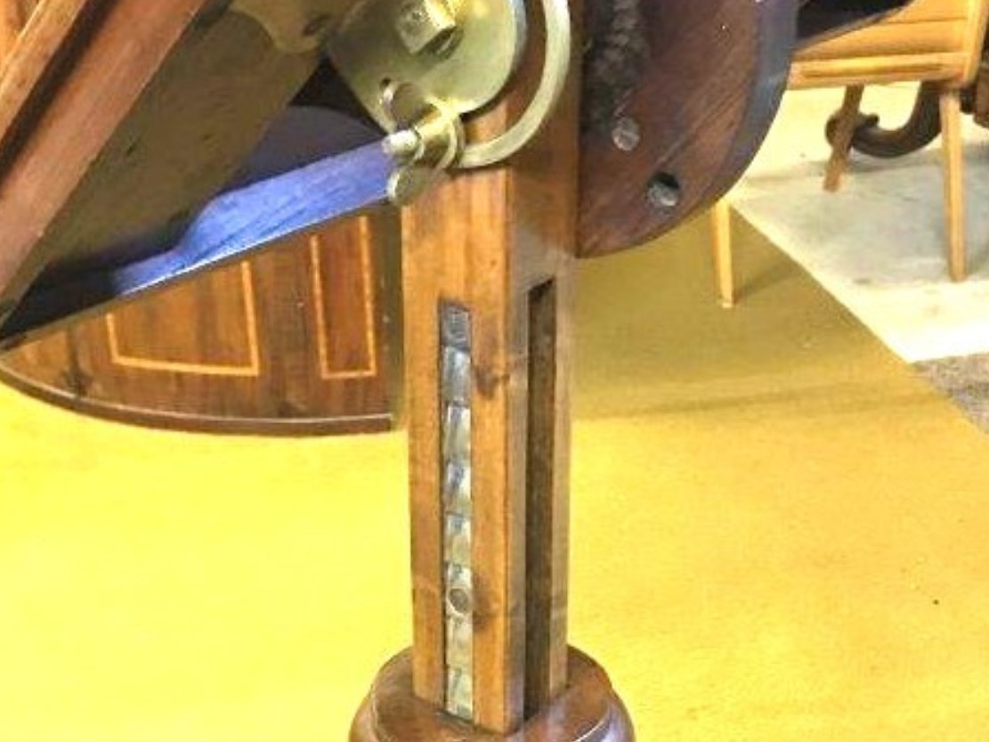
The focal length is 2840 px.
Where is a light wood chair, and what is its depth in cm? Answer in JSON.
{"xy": [894, 60], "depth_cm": 332.9}
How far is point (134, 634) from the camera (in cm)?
276.8
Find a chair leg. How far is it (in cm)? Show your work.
Position in the image: (953, 185)
Edges: (949, 92), (958, 283)
Apparent span = sqrt((958 - 949)^2 + (283 - 92)^2) = 191 px
True span: about 23.3 cm
Distance = focal length * true span / apparent span = 2840 * 23.3 / 191 = 346.5 cm
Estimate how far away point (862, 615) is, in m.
2.781
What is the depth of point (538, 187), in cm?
167.7
